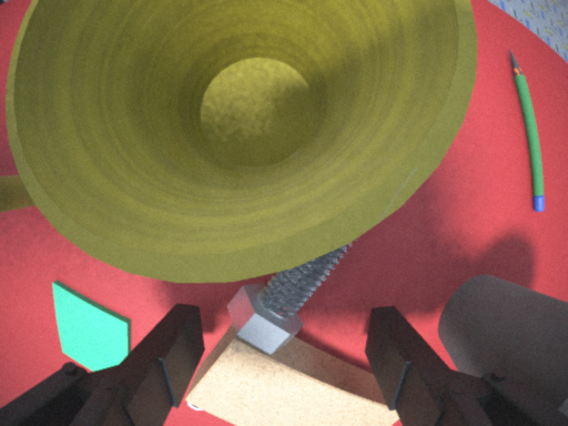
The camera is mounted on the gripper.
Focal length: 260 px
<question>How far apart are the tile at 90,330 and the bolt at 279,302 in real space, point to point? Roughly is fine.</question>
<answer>Around 114 mm.</answer>
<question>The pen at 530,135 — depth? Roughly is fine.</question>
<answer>Around 89 mm.</answer>
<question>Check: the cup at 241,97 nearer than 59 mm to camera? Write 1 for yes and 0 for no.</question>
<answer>0</answer>
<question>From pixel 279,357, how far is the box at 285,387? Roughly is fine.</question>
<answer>Around 14 mm.</answer>
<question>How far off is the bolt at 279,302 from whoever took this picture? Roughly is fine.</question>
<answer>Around 87 mm.</answer>
